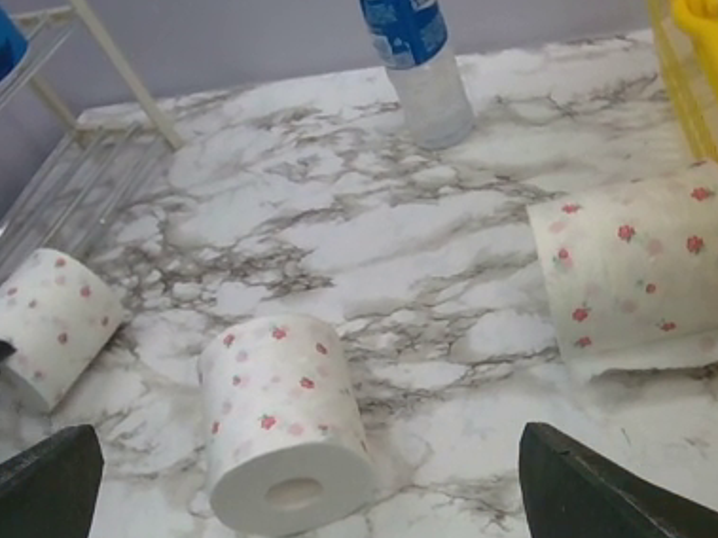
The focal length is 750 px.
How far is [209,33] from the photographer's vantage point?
0.937 metres

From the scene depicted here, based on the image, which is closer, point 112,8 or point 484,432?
point 484,432

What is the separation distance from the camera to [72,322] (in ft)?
2.113

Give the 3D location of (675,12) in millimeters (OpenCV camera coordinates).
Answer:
(141, -113, 347)

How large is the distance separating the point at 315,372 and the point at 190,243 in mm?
349

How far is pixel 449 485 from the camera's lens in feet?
1.624

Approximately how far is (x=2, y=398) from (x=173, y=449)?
0.802 feet

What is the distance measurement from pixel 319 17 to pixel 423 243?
1.146ft

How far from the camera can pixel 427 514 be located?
0.487m

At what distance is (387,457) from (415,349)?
0.095m

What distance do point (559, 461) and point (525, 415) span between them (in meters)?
0.405

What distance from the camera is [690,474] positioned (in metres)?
0.444

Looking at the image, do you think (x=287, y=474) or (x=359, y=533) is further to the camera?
(x=359, y=533)

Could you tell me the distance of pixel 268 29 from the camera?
906 millimetres

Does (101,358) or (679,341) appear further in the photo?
(101,358)

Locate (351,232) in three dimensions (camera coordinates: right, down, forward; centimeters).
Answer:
(-0.8, -3.3, 70.8)

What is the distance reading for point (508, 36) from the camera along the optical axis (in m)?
0.813

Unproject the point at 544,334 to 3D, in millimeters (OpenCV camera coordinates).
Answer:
(136, 49, 552)

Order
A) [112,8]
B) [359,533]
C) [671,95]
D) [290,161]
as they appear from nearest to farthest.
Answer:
1. [359,533]
2. [671,95]
3. [290,161]
4. [112,8]

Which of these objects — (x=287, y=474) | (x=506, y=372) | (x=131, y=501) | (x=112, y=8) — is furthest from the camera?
(x=112, y=8)

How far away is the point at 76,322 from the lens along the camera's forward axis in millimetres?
646

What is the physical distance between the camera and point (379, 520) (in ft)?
1.625

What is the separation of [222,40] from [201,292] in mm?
368
